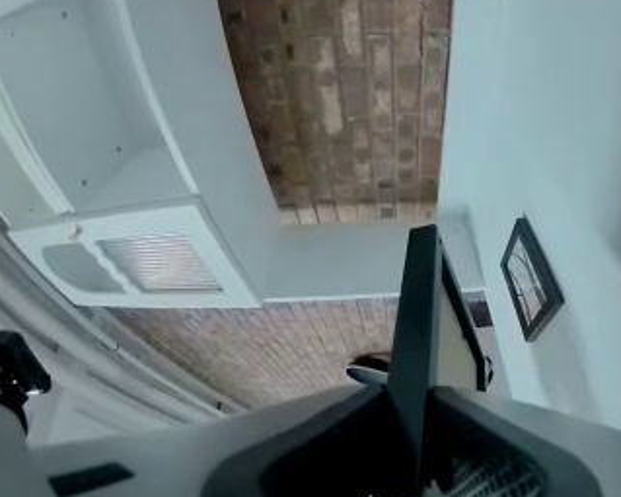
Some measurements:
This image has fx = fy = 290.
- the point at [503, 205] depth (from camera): 439 mm
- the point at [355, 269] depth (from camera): 692 mm
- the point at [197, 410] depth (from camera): 2261 mm
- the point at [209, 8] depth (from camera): 461 mm
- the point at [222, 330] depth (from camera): 1610 mm
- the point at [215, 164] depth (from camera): 539 mm
